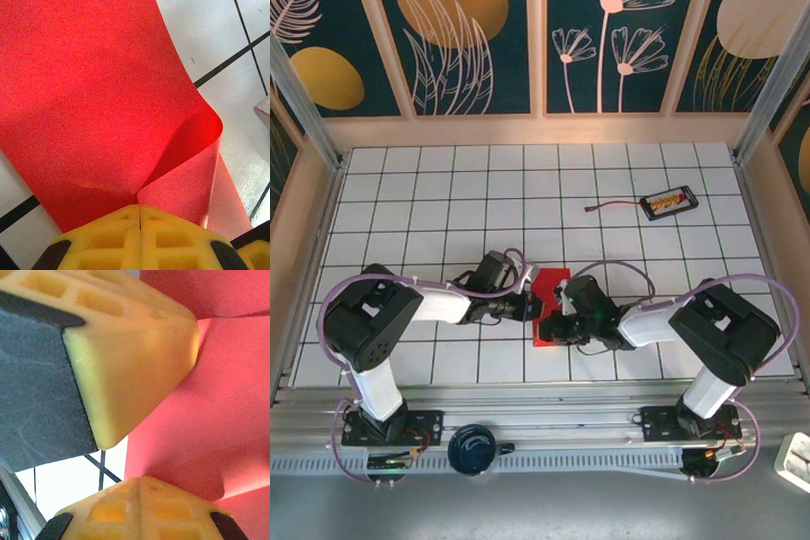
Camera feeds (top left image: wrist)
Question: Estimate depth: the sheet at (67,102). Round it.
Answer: 8 cm.

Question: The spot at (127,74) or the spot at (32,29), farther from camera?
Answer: The spot at (127,74).

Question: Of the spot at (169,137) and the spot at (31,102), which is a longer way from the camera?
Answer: The spot at (169,137).

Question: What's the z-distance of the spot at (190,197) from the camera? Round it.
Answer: 11 cm.

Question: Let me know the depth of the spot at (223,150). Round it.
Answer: 14 cm.

